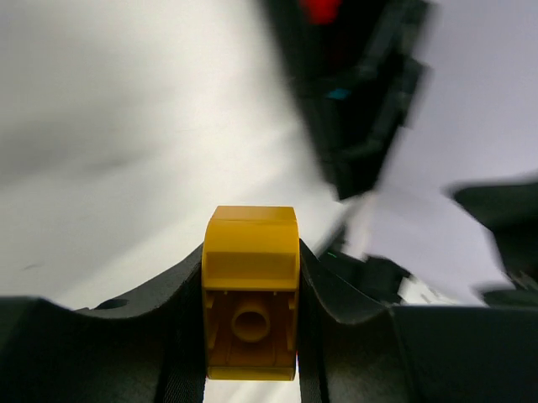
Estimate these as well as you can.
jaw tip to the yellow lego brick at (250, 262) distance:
4 centimetres
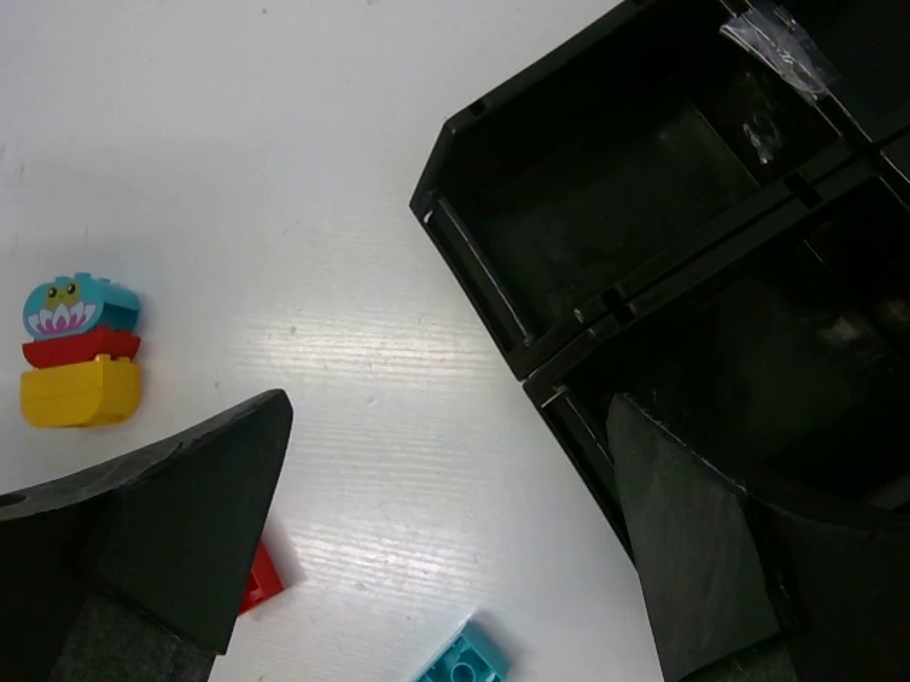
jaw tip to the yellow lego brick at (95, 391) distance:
30 centimetres
